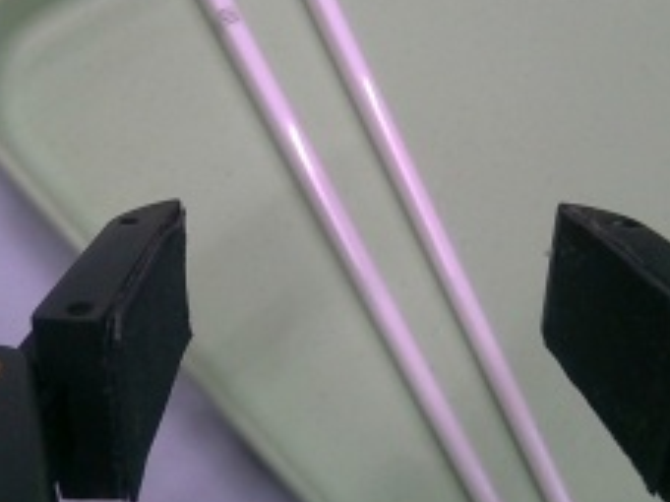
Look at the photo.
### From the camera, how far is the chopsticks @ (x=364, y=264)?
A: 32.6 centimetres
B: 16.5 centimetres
B

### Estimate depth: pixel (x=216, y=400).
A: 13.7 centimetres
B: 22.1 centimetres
A

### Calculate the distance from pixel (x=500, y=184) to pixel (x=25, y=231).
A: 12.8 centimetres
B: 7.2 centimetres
A

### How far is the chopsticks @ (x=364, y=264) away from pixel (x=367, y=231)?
0.9 centimetres

